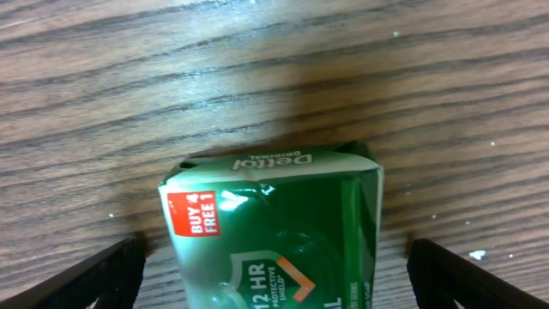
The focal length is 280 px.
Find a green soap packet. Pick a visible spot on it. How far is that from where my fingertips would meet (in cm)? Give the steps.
Where the fingertips would meet: pixel (271, 255), depth ≈ 9.5 cm
Green soap packet: pixel (274, 232), depth ≈ 6.7 cm
Ahead = object depth - fingertip depth = 6.7 - 9.5 = -2.8 cm
Right of the fingertips ≈ 0.1 cm
Down from the fingertips ≈ -1.6 cm
Total distance = √(ahead² + right² + down²) = √((-2.8)² + 0.1² + (-1.6)²) = 3.2 cm
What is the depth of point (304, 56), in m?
0.078
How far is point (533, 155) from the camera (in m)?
0.086
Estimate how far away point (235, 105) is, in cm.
8.2
